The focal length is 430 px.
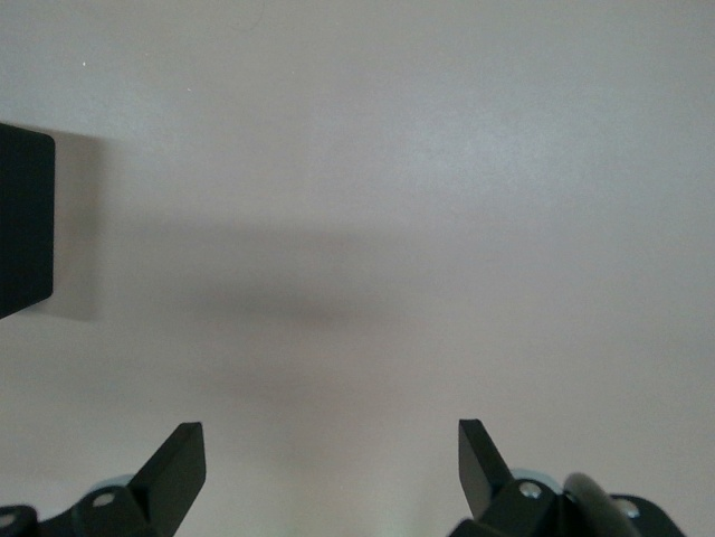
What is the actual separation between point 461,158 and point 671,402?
42.1 cm

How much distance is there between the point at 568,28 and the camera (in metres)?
0.492

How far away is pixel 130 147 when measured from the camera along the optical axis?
55.8 cm

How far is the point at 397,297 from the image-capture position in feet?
1.853

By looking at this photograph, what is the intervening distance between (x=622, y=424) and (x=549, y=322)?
0.175m

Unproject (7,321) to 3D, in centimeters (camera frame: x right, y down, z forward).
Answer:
(-50.8, 7.4, 61.6)

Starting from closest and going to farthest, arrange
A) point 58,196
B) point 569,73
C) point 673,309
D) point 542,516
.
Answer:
point 542,516, point 569,73, point 673,309, point 58,196

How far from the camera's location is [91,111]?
0.554 m

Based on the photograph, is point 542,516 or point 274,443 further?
point 274,443

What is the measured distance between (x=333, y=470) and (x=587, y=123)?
565mm

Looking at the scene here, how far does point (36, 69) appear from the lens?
55.0 centimetres

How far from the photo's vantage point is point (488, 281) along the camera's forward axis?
55.2cm

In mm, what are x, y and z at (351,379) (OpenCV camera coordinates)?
(-12, 149, 591)

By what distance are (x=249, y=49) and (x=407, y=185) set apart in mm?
254

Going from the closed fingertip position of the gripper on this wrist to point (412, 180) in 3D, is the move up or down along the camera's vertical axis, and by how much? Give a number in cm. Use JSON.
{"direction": "up", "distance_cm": 17.1}

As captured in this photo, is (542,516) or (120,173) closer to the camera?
(542,516)

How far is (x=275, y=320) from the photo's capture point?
0.585 metres

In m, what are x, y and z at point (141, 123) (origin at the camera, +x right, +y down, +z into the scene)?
(-0.282, -0.188, 0.552)

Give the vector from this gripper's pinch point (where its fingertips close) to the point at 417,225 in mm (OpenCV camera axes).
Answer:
(83, -116, 383)

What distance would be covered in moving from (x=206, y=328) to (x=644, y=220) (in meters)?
0.581

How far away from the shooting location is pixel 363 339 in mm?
579

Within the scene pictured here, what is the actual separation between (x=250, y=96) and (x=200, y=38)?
9.2 cm

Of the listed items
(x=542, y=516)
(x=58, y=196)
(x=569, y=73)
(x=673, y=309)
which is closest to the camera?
(x=542, y=516)

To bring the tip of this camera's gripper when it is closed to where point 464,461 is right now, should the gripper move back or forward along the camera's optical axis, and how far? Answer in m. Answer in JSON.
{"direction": "back", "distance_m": 0.024}

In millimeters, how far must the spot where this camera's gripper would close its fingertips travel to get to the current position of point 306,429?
480

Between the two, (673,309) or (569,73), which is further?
(673,309)

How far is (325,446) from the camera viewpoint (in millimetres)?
613
